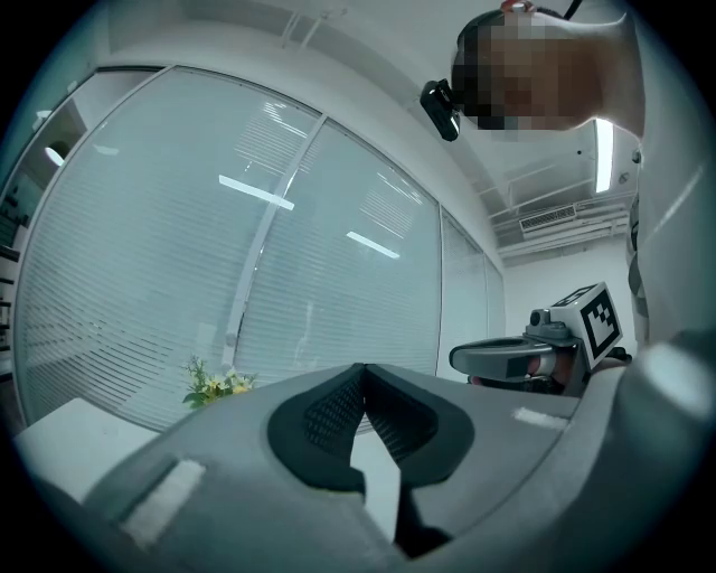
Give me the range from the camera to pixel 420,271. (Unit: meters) 0.976 m
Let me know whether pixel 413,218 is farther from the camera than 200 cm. no
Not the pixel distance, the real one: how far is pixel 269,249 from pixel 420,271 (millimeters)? 809 mm
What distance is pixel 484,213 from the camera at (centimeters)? 229.3 cm
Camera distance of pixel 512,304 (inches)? 88.2 in
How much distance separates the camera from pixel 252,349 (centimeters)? 46.5 cm
